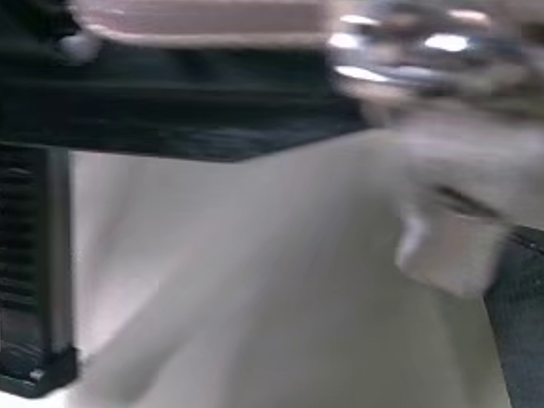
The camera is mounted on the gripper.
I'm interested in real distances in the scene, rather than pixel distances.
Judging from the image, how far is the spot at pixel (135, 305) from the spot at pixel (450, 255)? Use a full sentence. A straight line from the spot at pixel (135, 305) to the spot at pixel (450, 255) would be 71 mm long.
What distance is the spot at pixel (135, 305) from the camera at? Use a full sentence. The distance between the lens and the spot at pixel (135, 305) is 139 mm.
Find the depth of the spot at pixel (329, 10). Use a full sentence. The camera depth at the spot at pixel (329, 10) is 63 mm.
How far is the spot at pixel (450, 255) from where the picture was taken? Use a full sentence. From where the picture was taken, the spot at pixel (450, 255) is about 85 mm away.
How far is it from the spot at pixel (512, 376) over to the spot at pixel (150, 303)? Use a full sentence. From the spot at pixel (512, 376) to the spot at pixel (150, 303) it is 69 mm.
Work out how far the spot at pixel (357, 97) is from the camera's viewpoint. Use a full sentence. From where the picture was taken, the spot at pixel (357, 97) is about 67 mm away.
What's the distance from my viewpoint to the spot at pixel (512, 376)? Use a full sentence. From the viewpoint of this photo, the spot at pixel (512, 376) is 91 mm away.
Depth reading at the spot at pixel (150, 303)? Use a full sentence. The estimated depth of the spot at pixel (150, 303) from the camera is 138 mm.
